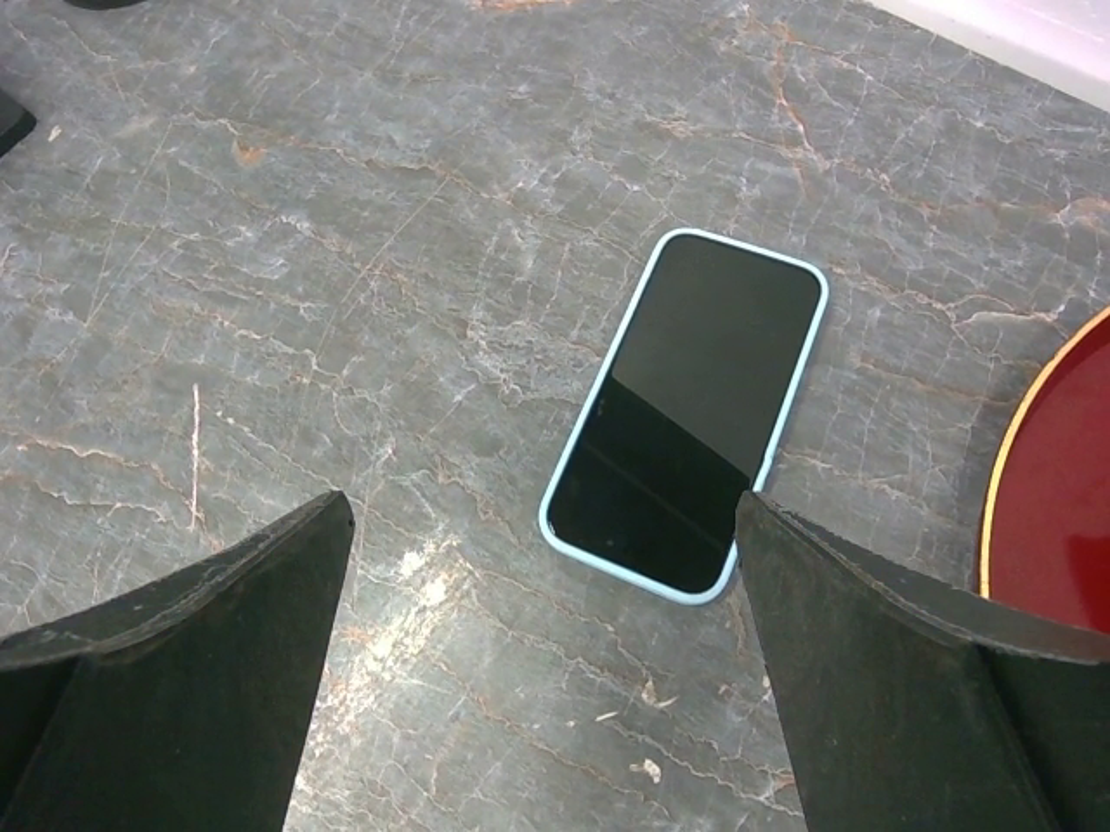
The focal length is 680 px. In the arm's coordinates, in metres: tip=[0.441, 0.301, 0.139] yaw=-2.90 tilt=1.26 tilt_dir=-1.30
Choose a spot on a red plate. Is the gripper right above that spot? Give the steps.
Red plate: at (1046, 519)
Going straight down, the gripper lands at: (576, 593)
Gap right in the image ≈ 0.173 m
Gap up in the image ≈ 0.021 m
Image right, in the arm's axes = (cos(yaw), sin(yaw)) = (cos(-2.90), sin(-2.90)) = (-0.971, -0.239)
Image up, in the arm's axes = (-sin(yaw), cos(yaw)) = (0.239, -0.971)
Move = gap right × image right + gap up × image up = 0.173 × (-0.971, -0.239) + 0.021 × (0.239, -0.971) = (-0.163, -0.062) m
Target = tip + move = (0.441, 0.301) + (-0.163, -0.062) = (0.278, 0.239) m
Length of the move = √((-0.163)² + (-0.062)²) = 0.174 m
Lined up (within 0.02 m)? 0.174 ≥ 0.02, so no
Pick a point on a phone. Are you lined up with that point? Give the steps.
Phone: at (677, 432)
Going straight down, the gripper lands at: (576, 593)
Gap right in the image ≈ 0.041 m
Gap up in the image ≈ 0.059 m
Image right, in the arm's axes = (cos(yaw), sin(yaw)) = (cos(-2.90), sin(-2.90)) = (-0.971, -0.239)
Image up, in the arm's axes = (-sin(yaw), cos(yaw)) = (0.239, -0.971)
Move = gap right × image right + gap up × image up = 0.041 × (-0.971, -0.239) + 0.059 × (0.239, -0.971) = (-0.026, -0.067) m
Target = tip + move = (0.441, 0.301) + (-0.026, -0.067) = (0.415, 0.234) m
Length of the move = √((-0.026)² + (-0.067)²) = 0.072 m
Lined up (within 0.02 m)? 0.072 ≥ 0.02, so no
